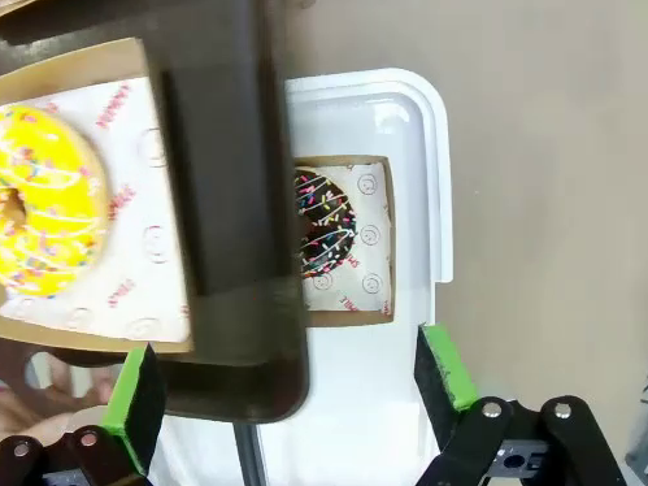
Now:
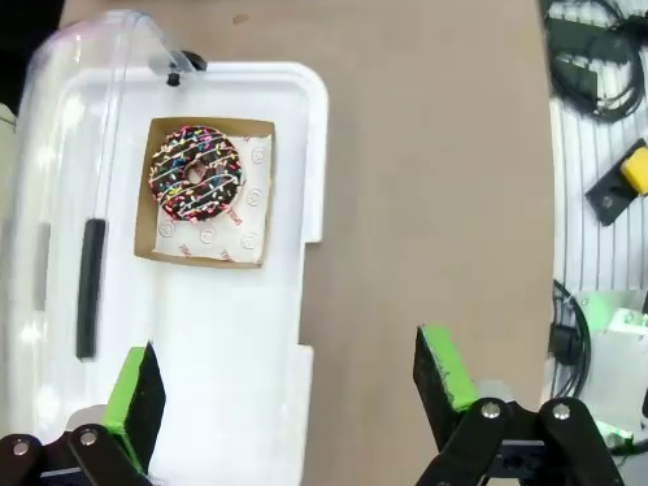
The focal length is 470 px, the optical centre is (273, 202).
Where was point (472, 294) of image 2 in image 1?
[595, 297]
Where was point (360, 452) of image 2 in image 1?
hidden
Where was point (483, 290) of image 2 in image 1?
[606, 291]
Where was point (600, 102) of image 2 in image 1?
out of view
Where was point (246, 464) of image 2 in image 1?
[386, 472]
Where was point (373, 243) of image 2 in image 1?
[501, 262]
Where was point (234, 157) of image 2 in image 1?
[345, 207]
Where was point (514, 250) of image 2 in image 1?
[637, 247]
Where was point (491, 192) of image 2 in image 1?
[618, 191]
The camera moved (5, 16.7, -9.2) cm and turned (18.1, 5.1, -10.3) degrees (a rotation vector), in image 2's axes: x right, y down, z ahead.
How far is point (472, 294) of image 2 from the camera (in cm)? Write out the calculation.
In image 1: (595, 297)
Lens distortion: too large to triangulate
Estimated depth ≈ 44.0 cm
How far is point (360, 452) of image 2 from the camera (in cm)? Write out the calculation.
In image 1: hidden, so can't triangulate
Estimated depth ≈ 42.8 cm
